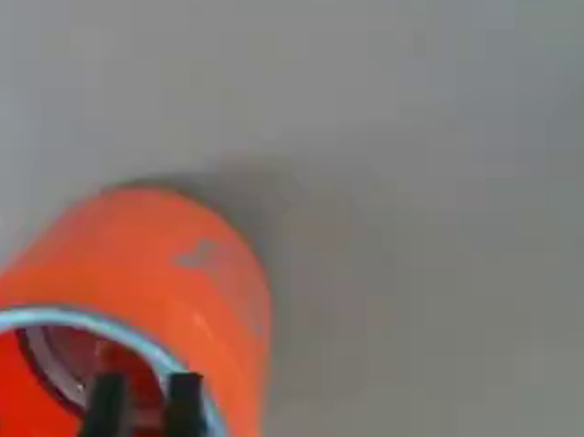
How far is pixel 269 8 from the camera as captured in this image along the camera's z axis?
47.5 cm

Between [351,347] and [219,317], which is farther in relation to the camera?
[351,347]

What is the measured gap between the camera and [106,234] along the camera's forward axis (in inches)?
16.05

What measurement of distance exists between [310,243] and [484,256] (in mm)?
119

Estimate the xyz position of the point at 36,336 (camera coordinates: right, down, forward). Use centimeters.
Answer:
(-15.4, 7.1, 42.2)

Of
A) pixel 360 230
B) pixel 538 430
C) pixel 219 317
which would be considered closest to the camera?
pixel 219 317

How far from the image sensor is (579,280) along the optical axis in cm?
52.6

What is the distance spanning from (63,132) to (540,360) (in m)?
0.373

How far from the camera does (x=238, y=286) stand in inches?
17.61

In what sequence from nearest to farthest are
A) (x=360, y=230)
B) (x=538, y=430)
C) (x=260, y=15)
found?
(x=260, y=15) < (x=360, y=230) < (x=538, y=430)

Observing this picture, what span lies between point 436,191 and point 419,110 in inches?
2.27

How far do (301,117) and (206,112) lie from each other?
65 mm

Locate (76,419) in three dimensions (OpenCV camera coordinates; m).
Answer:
(-0.128, 0.119, 0.424)

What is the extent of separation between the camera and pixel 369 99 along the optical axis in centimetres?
49.2

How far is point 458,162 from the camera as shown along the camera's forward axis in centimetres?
50.3

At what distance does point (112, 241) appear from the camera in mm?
395

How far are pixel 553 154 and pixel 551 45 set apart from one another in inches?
2.85

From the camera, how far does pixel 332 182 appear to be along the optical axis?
19.95 inches

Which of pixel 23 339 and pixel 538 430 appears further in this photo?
pixel 538 430

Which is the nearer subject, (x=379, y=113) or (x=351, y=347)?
(x=379, y=113)

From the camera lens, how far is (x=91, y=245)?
1.276 feet

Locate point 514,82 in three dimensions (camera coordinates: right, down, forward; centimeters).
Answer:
(14.5, -9.1, 49.0)

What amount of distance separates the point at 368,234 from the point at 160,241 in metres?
0.163
